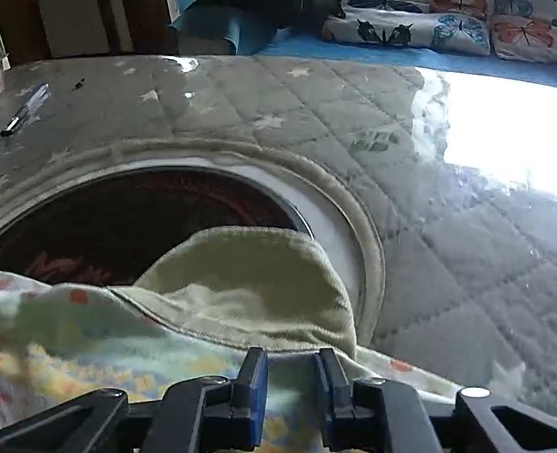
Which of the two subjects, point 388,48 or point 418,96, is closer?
point 418,96

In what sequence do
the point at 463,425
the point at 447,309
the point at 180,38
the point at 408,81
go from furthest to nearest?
the point at 180,38 → the point at 408,81 → the point at 447,309 → the point at 463,425

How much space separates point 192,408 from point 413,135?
282 millimetres

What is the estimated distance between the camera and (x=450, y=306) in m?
0.199

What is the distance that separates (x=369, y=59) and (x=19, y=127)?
115.9cm

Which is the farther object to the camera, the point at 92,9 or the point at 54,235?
the point at 92,9

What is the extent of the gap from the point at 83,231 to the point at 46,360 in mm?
128

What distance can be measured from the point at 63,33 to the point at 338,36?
80.68 inches

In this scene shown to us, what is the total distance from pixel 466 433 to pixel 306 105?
1.090ft

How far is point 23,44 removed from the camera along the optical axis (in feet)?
8.861

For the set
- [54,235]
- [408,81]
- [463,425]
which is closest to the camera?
[463,425]

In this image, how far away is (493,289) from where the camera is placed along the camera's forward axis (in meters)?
0.203

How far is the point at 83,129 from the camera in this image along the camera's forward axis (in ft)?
1.352

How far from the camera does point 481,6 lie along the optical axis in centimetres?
143.0

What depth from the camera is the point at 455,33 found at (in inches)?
55.32

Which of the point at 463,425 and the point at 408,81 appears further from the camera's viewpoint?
the point at 408,81

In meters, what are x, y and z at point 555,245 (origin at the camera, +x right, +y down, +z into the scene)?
(0.146, 0.009, 0.219)

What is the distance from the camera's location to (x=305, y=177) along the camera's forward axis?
29.8cm

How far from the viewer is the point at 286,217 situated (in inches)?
10.55

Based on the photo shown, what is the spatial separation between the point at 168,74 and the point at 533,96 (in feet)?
1.239

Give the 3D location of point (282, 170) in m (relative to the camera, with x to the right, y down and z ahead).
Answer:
(0.003, -0.036, 0.306)

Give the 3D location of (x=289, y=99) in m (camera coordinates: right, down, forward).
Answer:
(0.009, -0.108, 0.396)

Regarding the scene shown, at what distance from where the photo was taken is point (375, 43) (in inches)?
58.90
